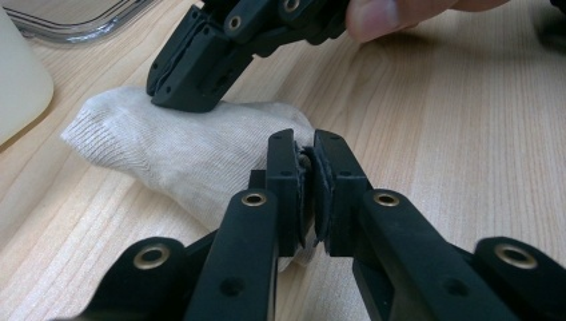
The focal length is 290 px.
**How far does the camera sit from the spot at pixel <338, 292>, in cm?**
10.1 centimetres

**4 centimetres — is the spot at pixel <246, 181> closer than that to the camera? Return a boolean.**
false

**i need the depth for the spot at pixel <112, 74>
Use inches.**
6.4 inches

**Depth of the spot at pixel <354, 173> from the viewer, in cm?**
7.5 centimetres

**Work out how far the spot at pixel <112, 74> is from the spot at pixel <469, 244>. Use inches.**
7.7 inches

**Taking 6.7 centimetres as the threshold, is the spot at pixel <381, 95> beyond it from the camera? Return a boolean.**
true

